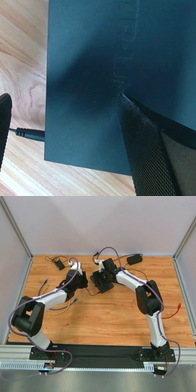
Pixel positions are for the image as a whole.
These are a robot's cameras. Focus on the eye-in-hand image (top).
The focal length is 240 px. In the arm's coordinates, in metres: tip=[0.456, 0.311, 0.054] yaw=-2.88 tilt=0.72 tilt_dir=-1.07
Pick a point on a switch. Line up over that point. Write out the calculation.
Switch: pixel (136, 15)
Spot straight below the gripper: (67, 97)
Gap right in the image ≈ 0.041 m
Gap up in the image ≈ 0.053 m
Image right, in the arm's axes = (cos(yaw), sin(yaw)) = (cos(-2.88), sin(-2.88)) = (-0.966, -0.259)
Image up, in the arm's axes = (-sin(yaw), cos(yaw)) = (0.259, -0.966)
Move = gap right × image right + gap up × image up = 0.041 × (-0.966, -0.259) + 0.053 × (0.259, -0.966) = (-0.026, -0.062) m
Goal = tip + move = (0.456, 0.311) + (-0.026, -0.062) = (0.430, 0.249) m
Length of the move = √((-0.026)² + (-0.062)²) = 0.067 m
Already lined up (within 0.02 m)? 0.067 ≥ 0.02, so no
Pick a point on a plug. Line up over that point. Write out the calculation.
Plug: pixel (28, 133)
Spot straight below the gripper: (67, 97)
Gap right in the image ≈ -0.034 m
Gap up in the image ≈ -0.034 m
Image right, in the arm's axes = (cos(yaw), sin(yaw)) = (cos(-2.88), sin(-2.88)) = (-0.966, -0.259)
Image up, in the arm's axes = (-sin(yaw), cos(yaw)) = (0.259, -0.966)
Move = gap right × image right + gap up × image up = -0.034 × (-0.966, -0.259) + (-0.034) × (0.259, -0.966) = (0.024, 0.042) m
Goal = tip + move = (0.456, 0.311) + (0.024, 0.042) = (0.480, 0.353) m
Length of the move = √(0.024² + 0.042²) = 0.048 m
Already lined up (within 0.02 m)? 0.048 ≥ 0.02, so no
